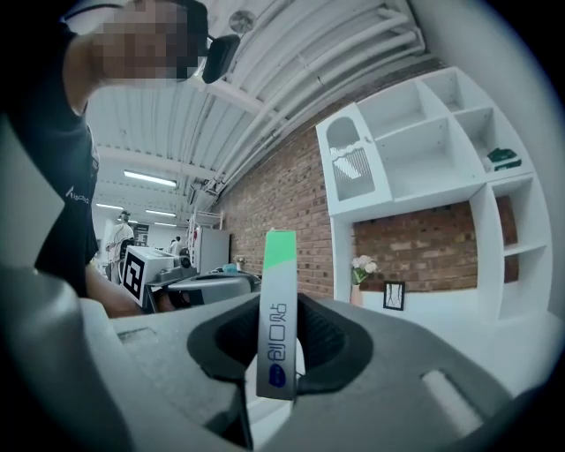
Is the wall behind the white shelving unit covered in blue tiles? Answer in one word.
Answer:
No
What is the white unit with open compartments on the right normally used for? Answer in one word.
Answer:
Storage
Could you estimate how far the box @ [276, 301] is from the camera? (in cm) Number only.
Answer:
8.7
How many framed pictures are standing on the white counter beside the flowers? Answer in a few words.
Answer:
One framed picture
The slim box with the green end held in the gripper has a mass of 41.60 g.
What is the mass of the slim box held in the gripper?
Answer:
The slim box has a mass of 41.60 g.
